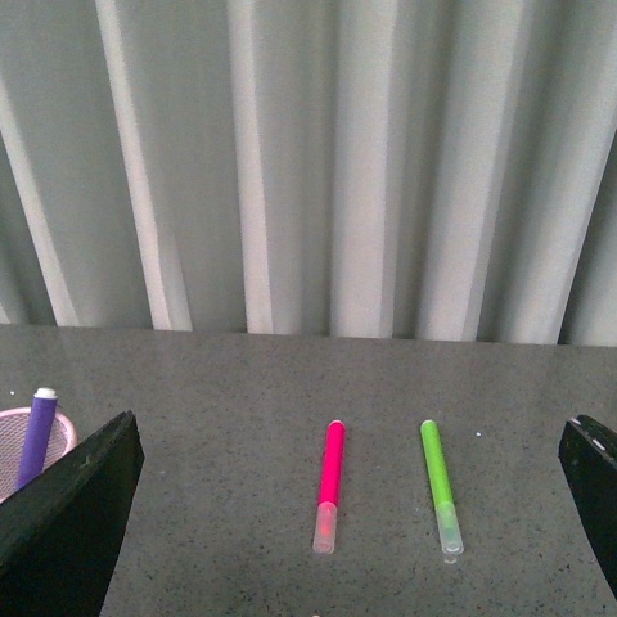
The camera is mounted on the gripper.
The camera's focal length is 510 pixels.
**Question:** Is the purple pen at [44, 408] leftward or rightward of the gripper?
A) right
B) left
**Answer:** B

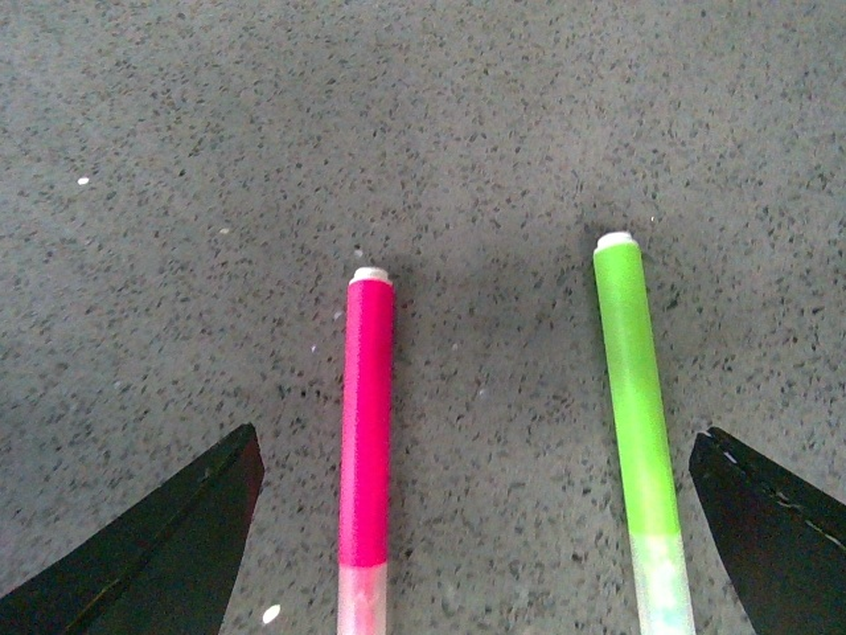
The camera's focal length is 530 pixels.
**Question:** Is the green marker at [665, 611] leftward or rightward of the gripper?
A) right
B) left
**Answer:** A

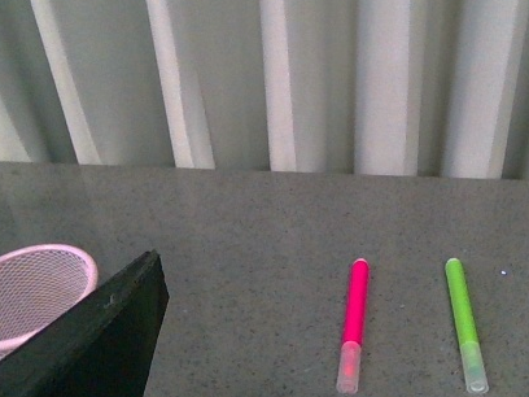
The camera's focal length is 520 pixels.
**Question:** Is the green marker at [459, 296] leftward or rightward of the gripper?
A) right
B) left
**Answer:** A

